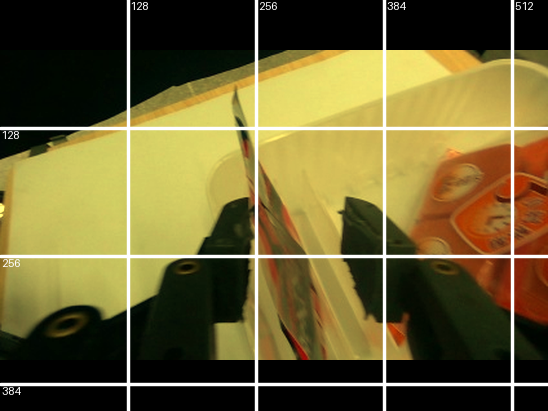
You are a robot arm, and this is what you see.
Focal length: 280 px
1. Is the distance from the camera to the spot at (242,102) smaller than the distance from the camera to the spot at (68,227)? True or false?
False
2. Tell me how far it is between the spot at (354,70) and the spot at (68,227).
360 mm
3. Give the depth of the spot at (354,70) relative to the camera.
341 mm
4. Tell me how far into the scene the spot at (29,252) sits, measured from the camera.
264 mm
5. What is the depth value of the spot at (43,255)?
260 mm
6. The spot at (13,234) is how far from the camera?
275 mm
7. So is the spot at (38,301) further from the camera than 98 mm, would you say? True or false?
True
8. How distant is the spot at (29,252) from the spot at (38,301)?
53 mm
